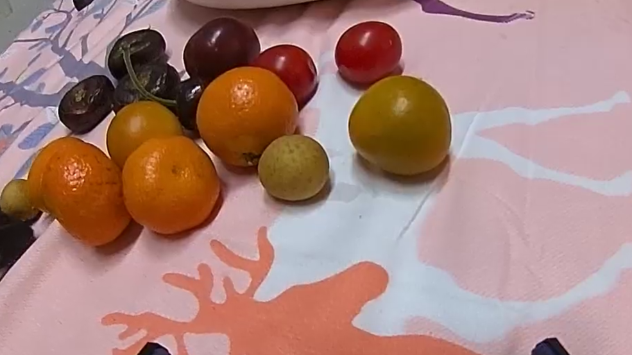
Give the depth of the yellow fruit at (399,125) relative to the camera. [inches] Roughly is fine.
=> 5
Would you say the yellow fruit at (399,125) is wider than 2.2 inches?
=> no
